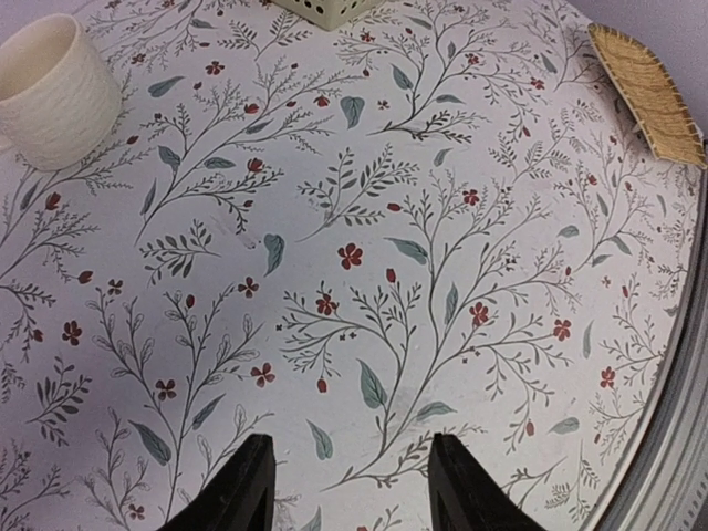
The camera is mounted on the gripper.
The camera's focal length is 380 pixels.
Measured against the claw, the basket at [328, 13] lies left.
